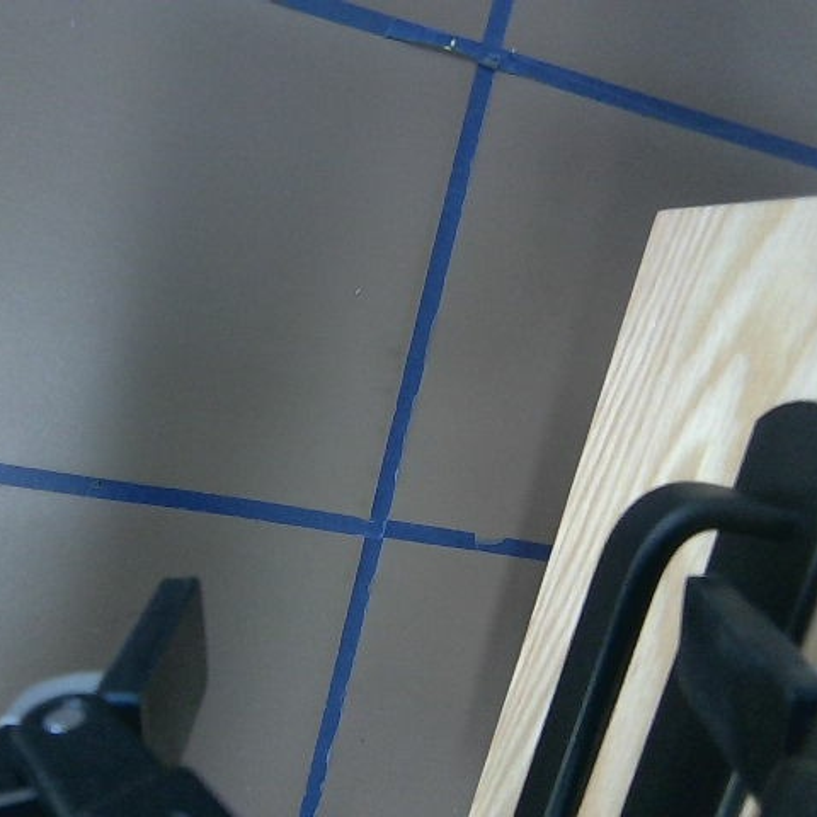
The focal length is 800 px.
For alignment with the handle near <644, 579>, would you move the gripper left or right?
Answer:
Right.
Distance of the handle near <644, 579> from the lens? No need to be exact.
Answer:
Roughly 16 centimeters.
